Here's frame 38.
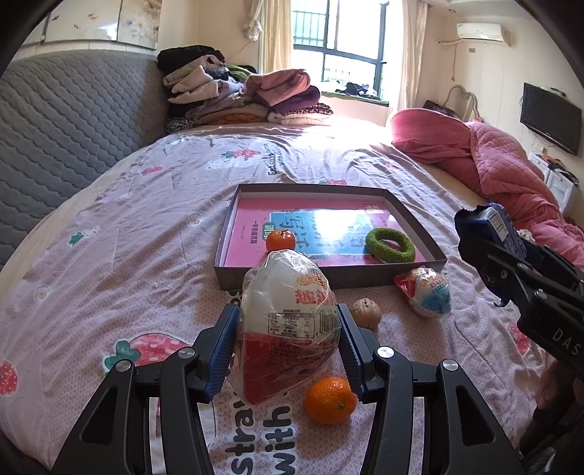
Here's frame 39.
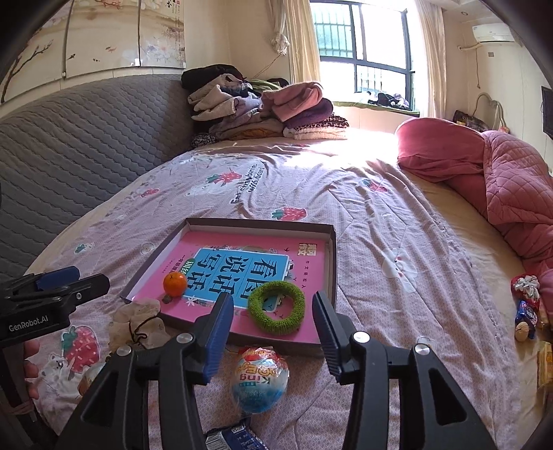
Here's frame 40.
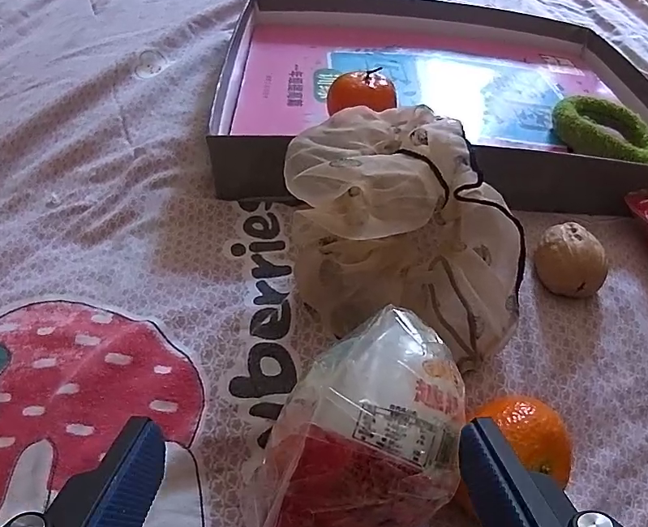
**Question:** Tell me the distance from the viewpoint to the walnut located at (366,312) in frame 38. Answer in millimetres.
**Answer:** about 198 mm

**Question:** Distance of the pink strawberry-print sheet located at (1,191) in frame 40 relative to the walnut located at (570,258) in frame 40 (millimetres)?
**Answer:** about 275 mm

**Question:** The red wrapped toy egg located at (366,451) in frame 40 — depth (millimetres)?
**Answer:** about 105 mm

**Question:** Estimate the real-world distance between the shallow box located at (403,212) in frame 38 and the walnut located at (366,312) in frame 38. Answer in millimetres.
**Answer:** about 253 mm

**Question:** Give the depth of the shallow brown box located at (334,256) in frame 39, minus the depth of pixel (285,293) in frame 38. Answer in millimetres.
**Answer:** 216 mm

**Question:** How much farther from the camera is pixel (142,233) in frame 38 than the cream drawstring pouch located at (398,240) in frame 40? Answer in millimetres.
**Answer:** 152 mm

